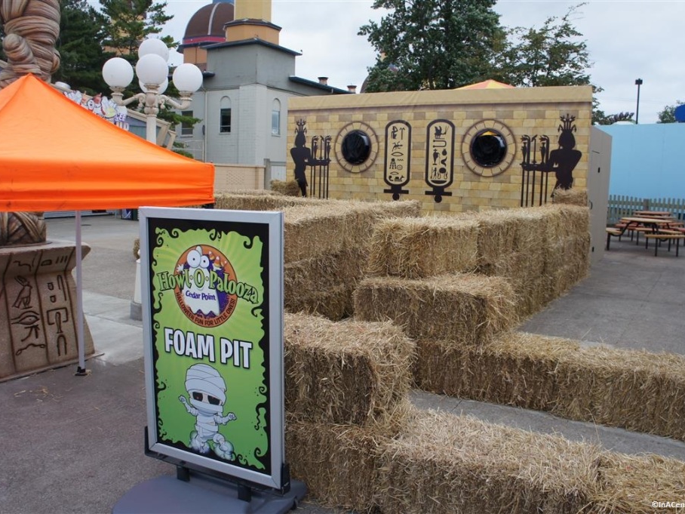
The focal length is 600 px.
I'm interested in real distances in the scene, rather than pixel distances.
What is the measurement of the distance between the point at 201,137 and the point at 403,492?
3069 centimetres

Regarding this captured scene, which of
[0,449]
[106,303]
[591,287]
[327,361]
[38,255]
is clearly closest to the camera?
[327,361]

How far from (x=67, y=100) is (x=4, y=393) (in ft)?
8.41

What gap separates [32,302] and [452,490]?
4388 millimetres

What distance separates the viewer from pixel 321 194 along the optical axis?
1494 cm

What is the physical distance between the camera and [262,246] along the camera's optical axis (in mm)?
3100

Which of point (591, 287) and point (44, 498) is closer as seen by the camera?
point (44, 498)

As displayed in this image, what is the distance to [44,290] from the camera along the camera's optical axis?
18.8ft

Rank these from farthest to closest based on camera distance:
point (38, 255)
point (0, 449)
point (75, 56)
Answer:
point (75, 56), point (38, 255), point (0, 449)

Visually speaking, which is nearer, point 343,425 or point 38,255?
point 343,425

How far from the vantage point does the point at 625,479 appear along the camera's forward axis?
293 centimetres

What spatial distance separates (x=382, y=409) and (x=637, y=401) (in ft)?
7.84

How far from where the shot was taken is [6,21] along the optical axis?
638 cm

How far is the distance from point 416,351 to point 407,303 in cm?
45

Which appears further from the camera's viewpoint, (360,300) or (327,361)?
(360,300)

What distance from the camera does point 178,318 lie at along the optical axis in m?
3.43

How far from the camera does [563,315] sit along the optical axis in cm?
852

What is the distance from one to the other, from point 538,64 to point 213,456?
30782mm

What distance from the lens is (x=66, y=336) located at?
19.5 ft

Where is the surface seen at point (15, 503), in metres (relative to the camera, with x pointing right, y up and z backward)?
(-1.91, -1.43, -3.51)

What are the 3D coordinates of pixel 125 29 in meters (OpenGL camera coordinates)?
(-9.06, 9.49, -25.08)

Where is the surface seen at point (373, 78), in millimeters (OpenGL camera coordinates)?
(1430, 8117, -27200)

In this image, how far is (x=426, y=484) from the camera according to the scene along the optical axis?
3.16 m
